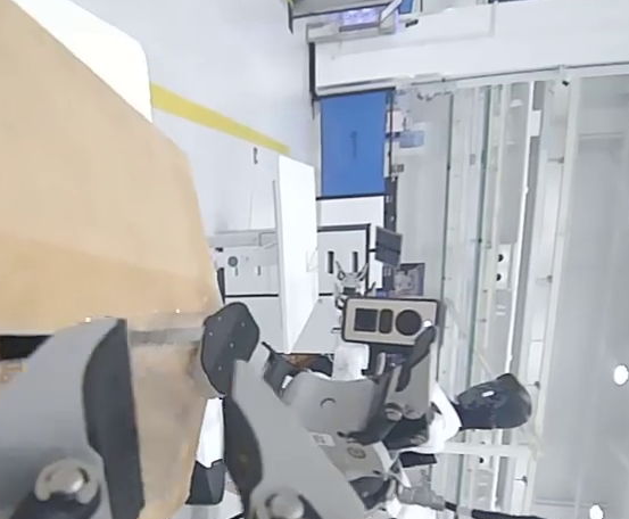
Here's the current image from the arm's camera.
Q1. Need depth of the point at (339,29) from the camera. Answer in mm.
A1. 6238 millimeters.

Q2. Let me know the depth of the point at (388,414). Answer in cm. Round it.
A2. 30 centimeters.

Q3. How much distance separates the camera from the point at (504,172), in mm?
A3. 6649 millimeters.

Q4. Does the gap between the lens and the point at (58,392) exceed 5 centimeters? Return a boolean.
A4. True

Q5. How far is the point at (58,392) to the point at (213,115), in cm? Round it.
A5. 338 centimeters.

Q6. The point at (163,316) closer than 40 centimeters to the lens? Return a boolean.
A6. True

